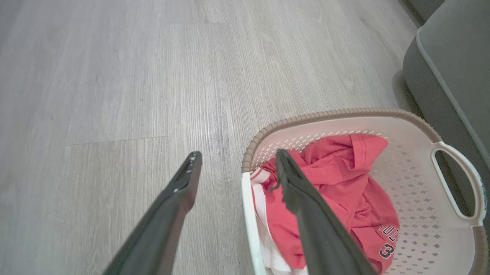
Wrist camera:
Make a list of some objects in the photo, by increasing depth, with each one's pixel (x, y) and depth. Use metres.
1. white cloth: [273, 259]; 0.249 m
2. white laundry basket: [435, 238]; 0.250 m

